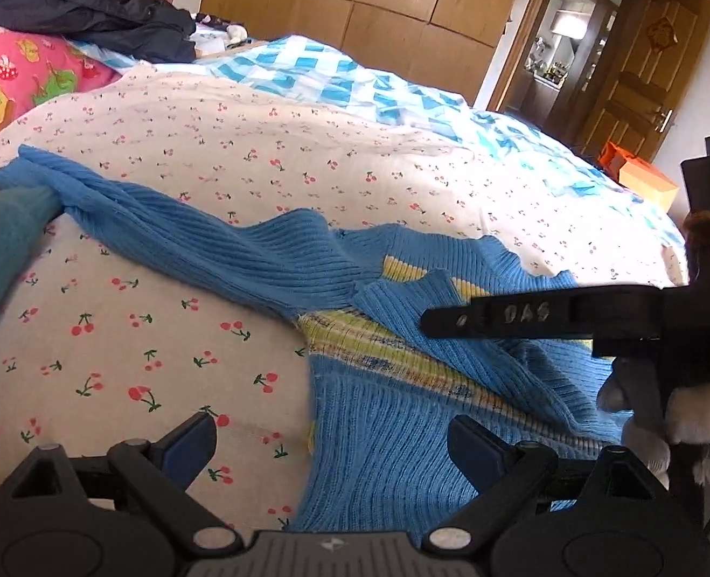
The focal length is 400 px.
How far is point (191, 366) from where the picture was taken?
0.19 meters

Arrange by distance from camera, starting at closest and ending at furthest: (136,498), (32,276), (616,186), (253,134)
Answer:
(136,498), (32,276), (253,134), (616,186)

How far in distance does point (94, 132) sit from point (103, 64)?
314mm

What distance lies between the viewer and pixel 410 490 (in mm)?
162

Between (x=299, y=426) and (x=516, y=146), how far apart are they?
0.87 m

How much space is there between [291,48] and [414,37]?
49.04 inches

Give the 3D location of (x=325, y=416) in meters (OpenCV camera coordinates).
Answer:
(-0.012, 0.053, 0.162)

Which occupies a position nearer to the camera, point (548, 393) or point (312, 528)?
point (312, 528)

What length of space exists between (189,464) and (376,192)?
37.0 cm

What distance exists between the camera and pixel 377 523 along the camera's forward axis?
0.15m

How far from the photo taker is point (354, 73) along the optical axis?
0.91 metres

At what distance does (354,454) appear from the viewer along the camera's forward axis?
0.15 meters

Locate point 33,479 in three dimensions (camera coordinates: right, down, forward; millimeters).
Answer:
(-73, 42, 61)

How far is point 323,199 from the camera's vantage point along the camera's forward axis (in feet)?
1.28

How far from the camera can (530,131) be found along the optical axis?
3.605 ft

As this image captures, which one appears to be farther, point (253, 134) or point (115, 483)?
point (253, 134)

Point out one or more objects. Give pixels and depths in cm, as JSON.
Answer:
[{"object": "blue sweater", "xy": [382, 421], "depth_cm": 17.5}]

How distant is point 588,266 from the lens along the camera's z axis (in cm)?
46.1
